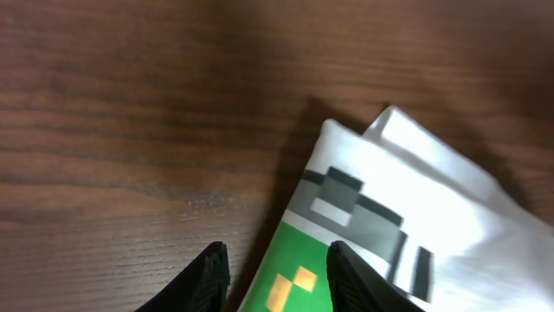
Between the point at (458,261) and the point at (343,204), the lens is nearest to the point at (343,204).
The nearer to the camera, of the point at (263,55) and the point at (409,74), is the point at (263,55).
